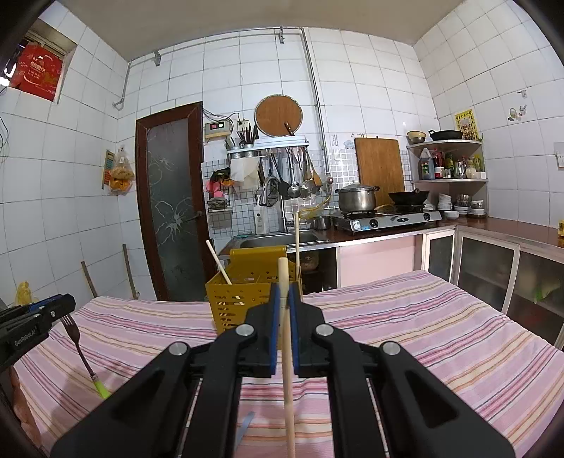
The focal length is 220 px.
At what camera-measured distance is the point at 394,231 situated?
1.130 metres

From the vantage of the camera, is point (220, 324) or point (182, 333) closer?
point (220, 324)

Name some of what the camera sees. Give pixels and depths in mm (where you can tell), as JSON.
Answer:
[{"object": "holder", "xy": [246, 299], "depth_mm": 320}, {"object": "fork", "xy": [79, 345]}, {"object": "wooden chopstick", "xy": [287, 352]}, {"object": "grey-blue utensil handle", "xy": [244, 428]}]

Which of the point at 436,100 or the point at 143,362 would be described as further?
the point at 436,100

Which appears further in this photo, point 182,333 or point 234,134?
point 234,134

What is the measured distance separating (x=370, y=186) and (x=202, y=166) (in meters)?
1.209

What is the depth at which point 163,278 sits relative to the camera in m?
1.655

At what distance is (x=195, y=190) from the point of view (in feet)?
5.122

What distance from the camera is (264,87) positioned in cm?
147.3

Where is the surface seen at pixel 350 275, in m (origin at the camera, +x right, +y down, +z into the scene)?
(0.379, 0.247, 1.162)

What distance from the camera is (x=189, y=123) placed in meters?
1.475

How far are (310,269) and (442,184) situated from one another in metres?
1.560

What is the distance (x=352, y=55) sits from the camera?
1.473m

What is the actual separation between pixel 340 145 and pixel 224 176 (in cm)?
92.4

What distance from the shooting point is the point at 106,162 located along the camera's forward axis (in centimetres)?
130.9

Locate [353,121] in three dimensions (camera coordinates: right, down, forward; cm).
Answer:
(58.1, -90.4, 156.3)

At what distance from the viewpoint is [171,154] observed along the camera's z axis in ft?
4.980

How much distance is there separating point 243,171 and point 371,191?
2.761 feet
